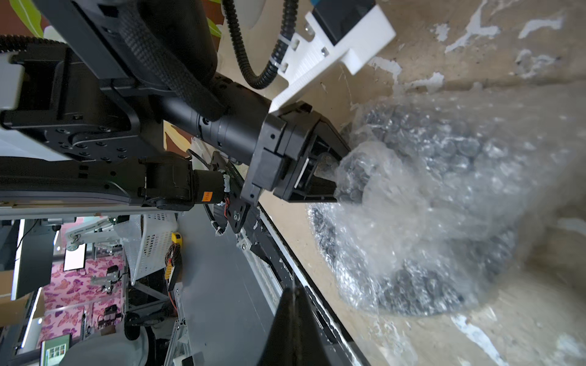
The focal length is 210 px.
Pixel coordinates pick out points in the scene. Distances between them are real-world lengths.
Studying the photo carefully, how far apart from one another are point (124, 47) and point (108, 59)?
1.4 centimetres

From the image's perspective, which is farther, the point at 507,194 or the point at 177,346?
the point at 177,346

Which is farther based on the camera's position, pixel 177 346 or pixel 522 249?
pixel 177 346

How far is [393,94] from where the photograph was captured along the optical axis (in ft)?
0.591

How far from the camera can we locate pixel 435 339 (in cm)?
15.0

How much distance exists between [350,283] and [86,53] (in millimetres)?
230

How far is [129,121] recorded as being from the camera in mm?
165

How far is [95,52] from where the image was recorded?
11.7cm

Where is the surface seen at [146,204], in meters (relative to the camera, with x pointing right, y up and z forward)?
(-0.237, -0.033, 0.338)

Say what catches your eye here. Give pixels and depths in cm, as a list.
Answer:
- bubble wrap (444,177): 11.9 cm
- black plate (421,291): 13.7 cm

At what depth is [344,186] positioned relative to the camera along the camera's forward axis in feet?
0.544

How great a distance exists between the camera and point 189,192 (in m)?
0.364

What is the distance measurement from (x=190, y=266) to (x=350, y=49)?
0.673 meters

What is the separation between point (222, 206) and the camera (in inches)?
17.11

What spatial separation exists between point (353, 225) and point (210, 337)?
492mm

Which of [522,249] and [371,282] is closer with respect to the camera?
[522,249]

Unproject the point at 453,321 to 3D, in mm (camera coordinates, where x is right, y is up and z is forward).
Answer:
(113, -91, 143)

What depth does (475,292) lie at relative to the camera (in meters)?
0.118
